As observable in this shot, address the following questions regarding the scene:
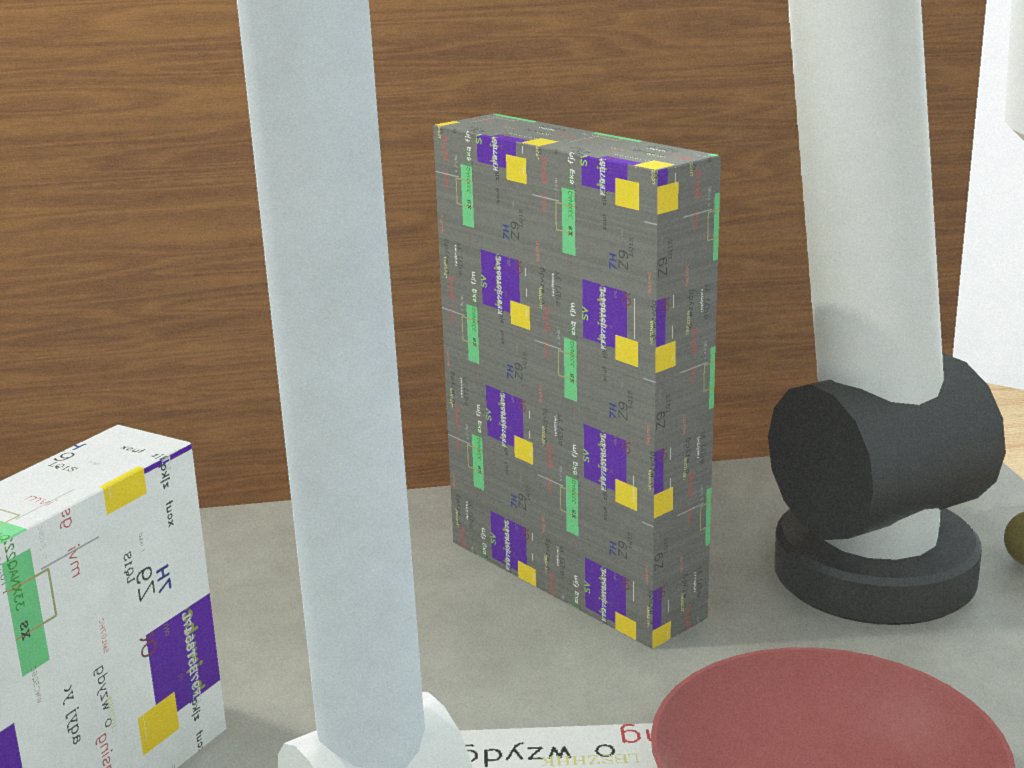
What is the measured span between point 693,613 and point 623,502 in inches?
3.83

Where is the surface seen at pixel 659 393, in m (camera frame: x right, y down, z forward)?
(0.088, 0.006, 0.821)

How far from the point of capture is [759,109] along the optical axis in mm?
1121

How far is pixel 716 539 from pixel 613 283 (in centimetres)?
27.9

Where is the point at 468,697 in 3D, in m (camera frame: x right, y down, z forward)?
(-0.026, 0.191, 0.840)

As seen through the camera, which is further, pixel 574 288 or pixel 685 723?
pixel 574 288

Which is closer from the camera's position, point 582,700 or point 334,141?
point 334,141

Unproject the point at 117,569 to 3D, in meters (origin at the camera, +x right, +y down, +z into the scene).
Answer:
(-0.204, 0.096, 0.715)

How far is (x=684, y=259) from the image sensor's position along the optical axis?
804 mm

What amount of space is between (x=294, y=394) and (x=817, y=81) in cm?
49.0

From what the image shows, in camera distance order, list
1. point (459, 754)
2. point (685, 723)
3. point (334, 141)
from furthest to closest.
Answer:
1. point (685, 723)
2. point (459, 754)
3. point (334, 141)

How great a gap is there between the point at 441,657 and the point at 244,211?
407 mm

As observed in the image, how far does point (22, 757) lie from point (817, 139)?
1.897 feet

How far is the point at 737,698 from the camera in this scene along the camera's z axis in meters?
0.796

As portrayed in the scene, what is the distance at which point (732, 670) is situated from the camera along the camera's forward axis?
802 mm

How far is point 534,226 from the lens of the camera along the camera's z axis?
33.89 inches

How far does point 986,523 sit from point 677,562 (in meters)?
0.293

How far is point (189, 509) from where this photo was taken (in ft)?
2.478

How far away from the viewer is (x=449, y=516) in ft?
3.496

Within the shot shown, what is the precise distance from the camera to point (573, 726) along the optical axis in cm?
80.9

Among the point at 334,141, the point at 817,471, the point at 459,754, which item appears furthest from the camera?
the point at 817,471

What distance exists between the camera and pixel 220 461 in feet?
3.804

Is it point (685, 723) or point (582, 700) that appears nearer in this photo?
point (685, 723)
